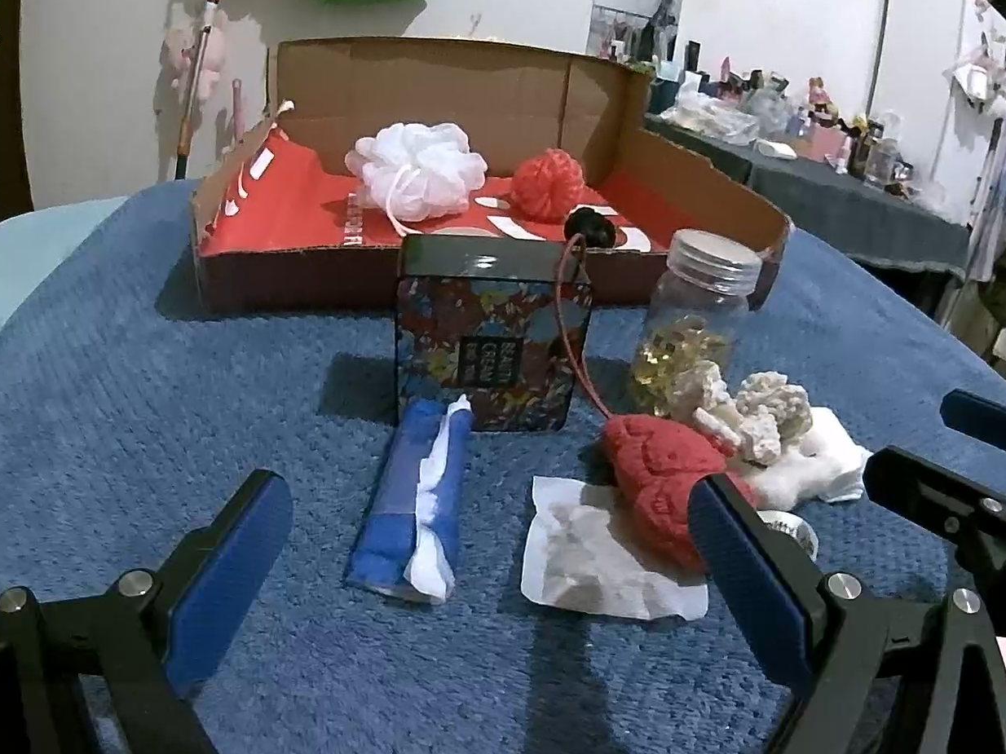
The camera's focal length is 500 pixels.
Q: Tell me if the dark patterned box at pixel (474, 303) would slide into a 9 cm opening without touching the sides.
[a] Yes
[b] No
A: a
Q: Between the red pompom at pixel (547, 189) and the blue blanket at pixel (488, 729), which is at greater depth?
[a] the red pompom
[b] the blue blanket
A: a
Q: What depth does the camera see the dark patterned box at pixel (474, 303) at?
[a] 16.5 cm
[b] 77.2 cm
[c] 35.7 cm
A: a
